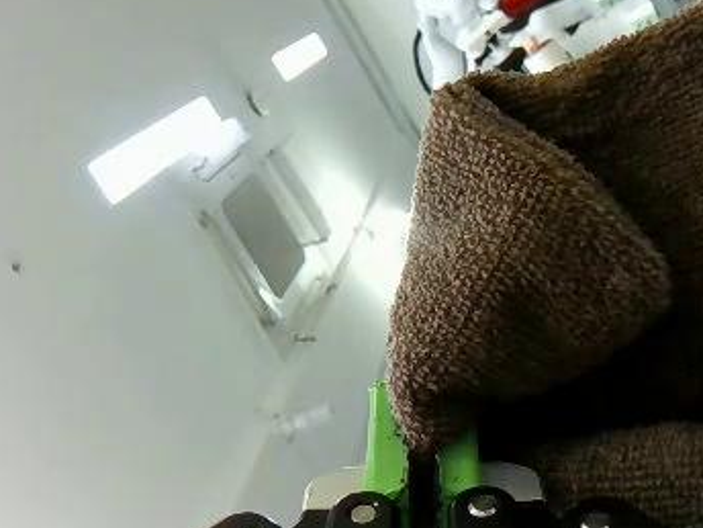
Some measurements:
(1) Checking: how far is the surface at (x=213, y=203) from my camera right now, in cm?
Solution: The surface at (x=213, y=203) sits about 306.3 cm away.
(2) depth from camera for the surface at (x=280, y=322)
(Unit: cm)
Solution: 314.5 cm from the camera.
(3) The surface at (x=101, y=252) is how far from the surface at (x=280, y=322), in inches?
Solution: Straight line: 39.2 in.
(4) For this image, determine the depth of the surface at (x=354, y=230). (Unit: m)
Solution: It's about 4.273 m away.
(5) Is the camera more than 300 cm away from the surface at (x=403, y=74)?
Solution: Yes
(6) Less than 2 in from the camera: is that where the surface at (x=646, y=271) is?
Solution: No
